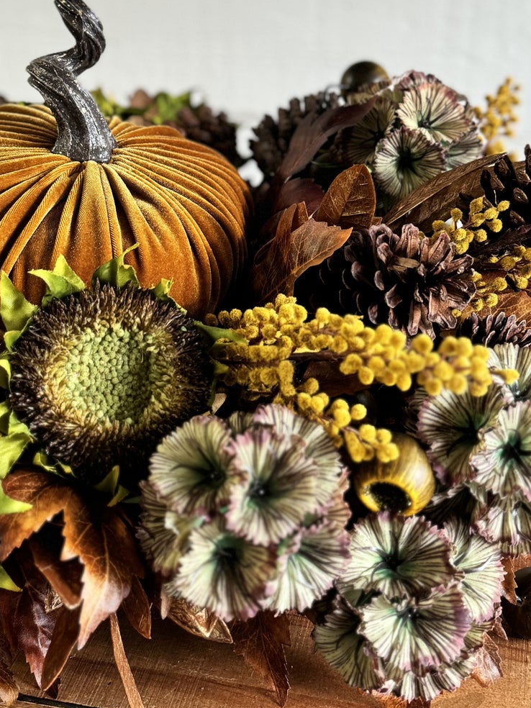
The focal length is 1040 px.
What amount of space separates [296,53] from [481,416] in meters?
0.78

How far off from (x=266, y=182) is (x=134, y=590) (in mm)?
247

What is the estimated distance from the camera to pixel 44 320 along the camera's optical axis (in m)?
0.40

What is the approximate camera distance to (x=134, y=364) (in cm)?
41

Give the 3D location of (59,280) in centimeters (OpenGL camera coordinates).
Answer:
(-8, 3, -41)

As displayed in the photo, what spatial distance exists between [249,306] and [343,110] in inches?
4.8

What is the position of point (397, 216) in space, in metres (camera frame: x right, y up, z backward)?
(0.06, 0.06, -0.48)

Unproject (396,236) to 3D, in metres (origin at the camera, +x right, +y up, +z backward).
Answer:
(0.05, 0.05, -0.44)

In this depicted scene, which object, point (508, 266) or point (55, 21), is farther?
point (55, 21)

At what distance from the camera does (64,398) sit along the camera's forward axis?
15.7 inches

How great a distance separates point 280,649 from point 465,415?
0.13m

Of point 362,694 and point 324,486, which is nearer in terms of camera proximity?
point 324,486

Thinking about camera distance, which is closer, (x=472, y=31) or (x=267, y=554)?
(x=267, y=554)

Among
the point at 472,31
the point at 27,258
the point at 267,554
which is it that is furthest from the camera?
the point at 472,31

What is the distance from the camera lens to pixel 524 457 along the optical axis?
15.3 inches

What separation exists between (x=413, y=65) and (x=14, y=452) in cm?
79

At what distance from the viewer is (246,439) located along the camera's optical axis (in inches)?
14.4

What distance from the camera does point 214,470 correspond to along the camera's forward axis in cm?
37

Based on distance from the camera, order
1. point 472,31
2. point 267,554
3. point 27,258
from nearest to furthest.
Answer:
1. point 267,554
2. point 27,258
3. point 472,31

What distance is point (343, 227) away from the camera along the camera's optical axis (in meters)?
0.47

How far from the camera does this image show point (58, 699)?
1.49 ft

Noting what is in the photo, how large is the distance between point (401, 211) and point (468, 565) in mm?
164

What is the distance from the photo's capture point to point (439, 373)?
0.35 metres
